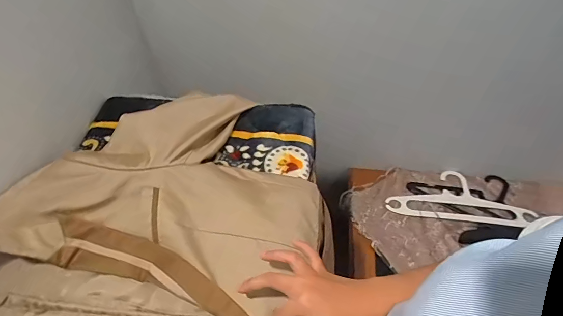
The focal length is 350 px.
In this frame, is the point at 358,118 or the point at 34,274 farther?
the point at 358,118

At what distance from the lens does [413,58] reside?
56.0 cm

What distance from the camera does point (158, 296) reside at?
1.436 ft

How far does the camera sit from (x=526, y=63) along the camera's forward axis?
1.787 feet

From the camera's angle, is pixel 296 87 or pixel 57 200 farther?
pixel 296 87

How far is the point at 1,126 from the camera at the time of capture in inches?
17.08

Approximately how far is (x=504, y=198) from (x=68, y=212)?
3.646 ft

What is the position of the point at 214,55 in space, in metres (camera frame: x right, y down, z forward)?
(-0.138, -0.211, 0.726)

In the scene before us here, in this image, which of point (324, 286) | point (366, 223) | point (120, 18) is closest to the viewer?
point (324, 286)

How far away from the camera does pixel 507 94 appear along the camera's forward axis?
61.3cm

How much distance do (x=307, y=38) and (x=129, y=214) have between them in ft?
1.294

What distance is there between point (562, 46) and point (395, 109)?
270mm

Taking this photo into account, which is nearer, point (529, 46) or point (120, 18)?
point (529, 46)

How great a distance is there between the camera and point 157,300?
0.436 metres

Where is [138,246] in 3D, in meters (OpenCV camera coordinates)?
(-0.193, 0.120, 0.479)

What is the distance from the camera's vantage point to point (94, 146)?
61.6cm

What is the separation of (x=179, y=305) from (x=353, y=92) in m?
0.477

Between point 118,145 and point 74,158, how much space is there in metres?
0.071

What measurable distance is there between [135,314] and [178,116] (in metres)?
0.309

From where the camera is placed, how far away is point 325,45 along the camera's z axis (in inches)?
23.48

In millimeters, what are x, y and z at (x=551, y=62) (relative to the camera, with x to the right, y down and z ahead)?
(412, -147, 540)

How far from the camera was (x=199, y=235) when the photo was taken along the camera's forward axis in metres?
0.482

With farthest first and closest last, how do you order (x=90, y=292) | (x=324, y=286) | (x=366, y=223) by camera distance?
(x=366, y=223), (x=90, y=292), (x=324, y=286)
